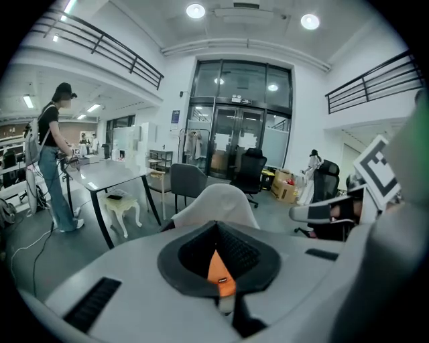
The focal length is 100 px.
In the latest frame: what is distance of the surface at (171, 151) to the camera About 3.24 m.
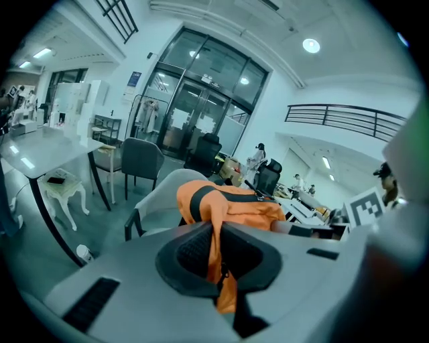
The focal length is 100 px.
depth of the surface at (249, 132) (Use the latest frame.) About 3.18 m.
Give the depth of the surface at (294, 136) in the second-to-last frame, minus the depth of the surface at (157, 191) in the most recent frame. 1.98 m.
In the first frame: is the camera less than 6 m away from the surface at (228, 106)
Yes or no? Yes.
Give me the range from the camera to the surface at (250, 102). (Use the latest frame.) About 3.18 m.
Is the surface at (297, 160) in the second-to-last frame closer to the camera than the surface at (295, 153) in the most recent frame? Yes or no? Yes.
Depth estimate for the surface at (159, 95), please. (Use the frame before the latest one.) About 2.81 m.
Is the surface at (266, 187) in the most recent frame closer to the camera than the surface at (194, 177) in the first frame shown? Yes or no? No.
